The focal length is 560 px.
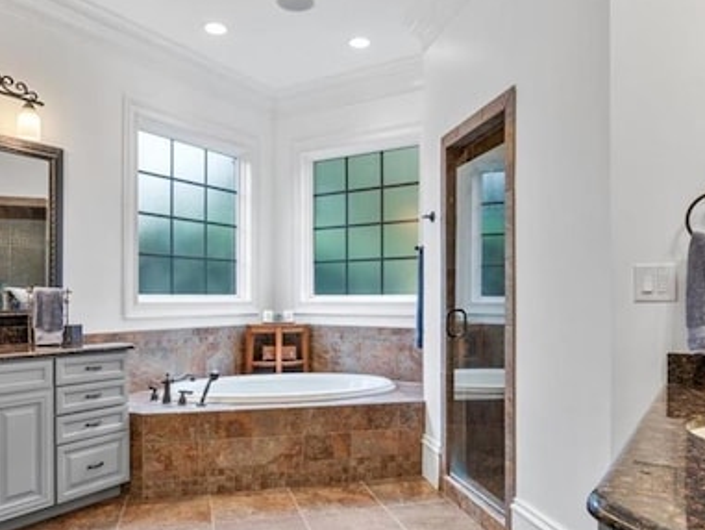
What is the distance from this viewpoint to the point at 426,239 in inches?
138

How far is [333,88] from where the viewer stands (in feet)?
14.9

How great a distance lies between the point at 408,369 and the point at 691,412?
2.79 meters

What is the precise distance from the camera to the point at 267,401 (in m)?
3.23

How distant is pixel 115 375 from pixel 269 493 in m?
1.08

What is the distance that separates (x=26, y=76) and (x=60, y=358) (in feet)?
5.40

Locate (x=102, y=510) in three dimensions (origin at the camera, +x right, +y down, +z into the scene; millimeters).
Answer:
(-1318, 1296, 2850)

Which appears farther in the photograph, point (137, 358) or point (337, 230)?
point (337, 230)

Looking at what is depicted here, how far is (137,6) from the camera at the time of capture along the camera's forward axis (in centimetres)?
338

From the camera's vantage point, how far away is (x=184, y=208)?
4.26 meters

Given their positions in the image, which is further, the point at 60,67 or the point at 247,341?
the point at 247,341

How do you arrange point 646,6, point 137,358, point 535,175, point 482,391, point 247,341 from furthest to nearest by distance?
point 247,341 → point 137,358 → point 482,391 → point 535,175 → point 646,6

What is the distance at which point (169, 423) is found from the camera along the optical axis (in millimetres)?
3069

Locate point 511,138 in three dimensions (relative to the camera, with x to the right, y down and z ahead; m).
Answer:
(0.68, -0.53, 2.42)

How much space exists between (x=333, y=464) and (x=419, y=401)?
2.15 ft

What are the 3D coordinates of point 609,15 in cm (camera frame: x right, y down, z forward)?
(80, -77, 179)

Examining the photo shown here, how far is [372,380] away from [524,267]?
1.87 metres

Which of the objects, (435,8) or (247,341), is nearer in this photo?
(435,8)

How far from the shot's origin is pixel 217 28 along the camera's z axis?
12.0ft

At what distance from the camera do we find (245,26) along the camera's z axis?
362cm

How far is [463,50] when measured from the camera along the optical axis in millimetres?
2959

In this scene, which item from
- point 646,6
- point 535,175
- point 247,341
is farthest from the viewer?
point 247,341

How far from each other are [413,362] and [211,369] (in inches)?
59.4
